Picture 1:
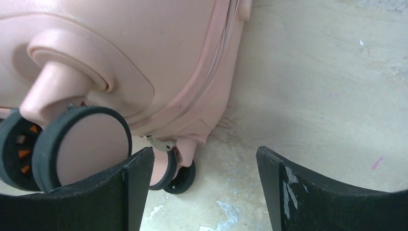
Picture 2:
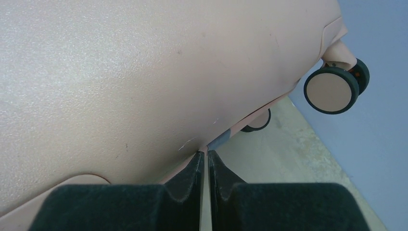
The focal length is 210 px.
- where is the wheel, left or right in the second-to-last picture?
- Left.
